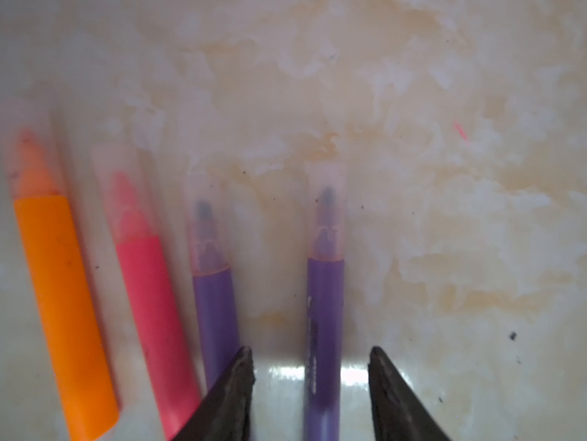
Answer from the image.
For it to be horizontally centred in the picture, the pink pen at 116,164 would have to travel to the right.
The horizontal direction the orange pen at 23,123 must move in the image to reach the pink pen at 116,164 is right.
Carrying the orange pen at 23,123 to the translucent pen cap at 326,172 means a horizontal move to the right in the frame.
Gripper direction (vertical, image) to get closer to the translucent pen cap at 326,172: up.
